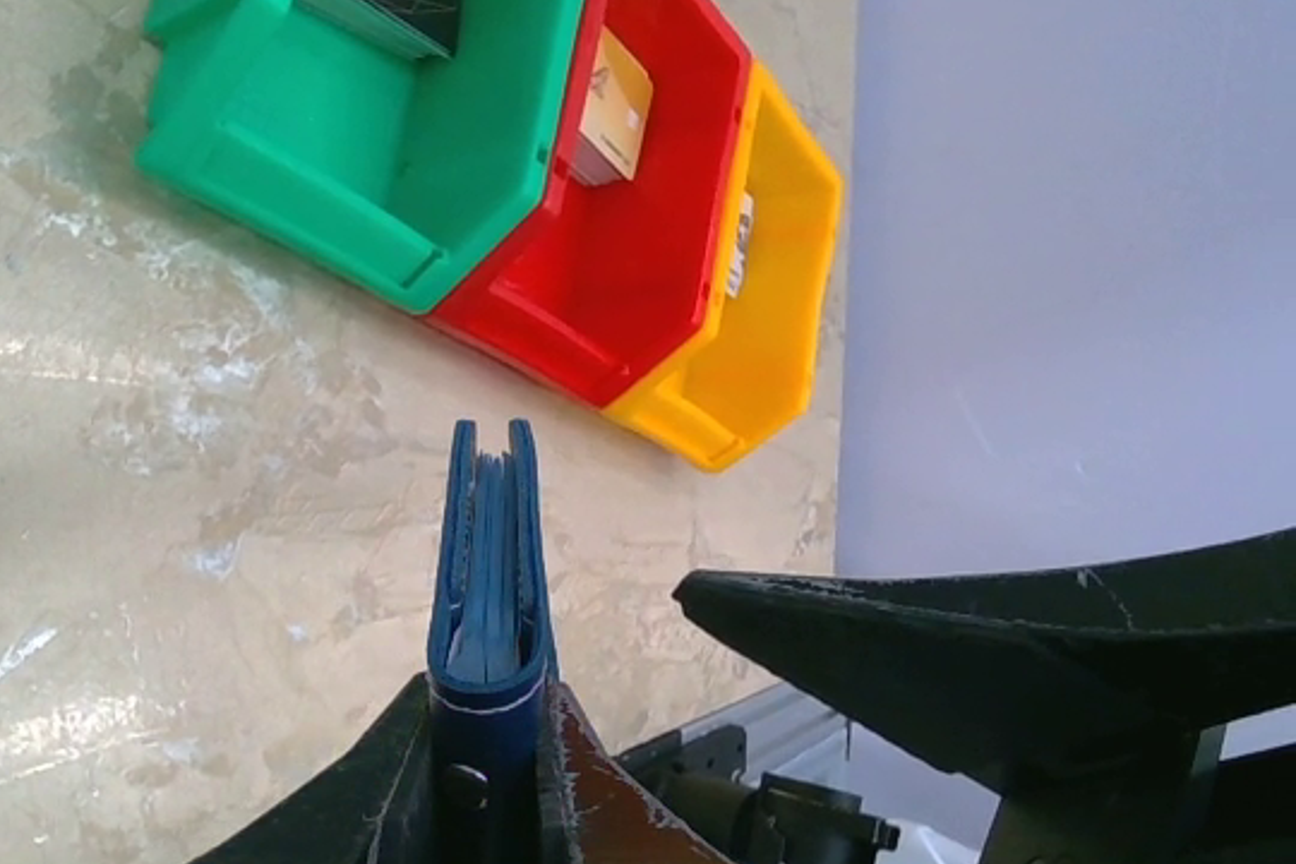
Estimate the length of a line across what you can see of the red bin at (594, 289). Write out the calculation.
True span ≈ 18.5 cm
Edges: (538, 376), (713, 5)
Apparent span = sqrt((713 - 538)^2 + (376 - 5)^2) = 410 px
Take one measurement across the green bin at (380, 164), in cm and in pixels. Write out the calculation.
True span ≈ 13.5 cm
Edges: (153, 109), (553, 137)
Apparent span = sqrt((553 - 153)^2 + (137 - 109)^2) = 401 px
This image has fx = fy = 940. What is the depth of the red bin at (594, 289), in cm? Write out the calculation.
Depth = focal length * true span / apparent span = 940 * 18.5 / 410 = 42.4 cm
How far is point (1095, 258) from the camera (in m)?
0.64
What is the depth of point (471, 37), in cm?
36.6
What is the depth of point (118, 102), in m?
0.30
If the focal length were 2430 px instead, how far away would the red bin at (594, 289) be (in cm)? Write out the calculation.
Depth = focal length * true span / apparent span = 2430 * 18.5 / 410 = 109.6 cm
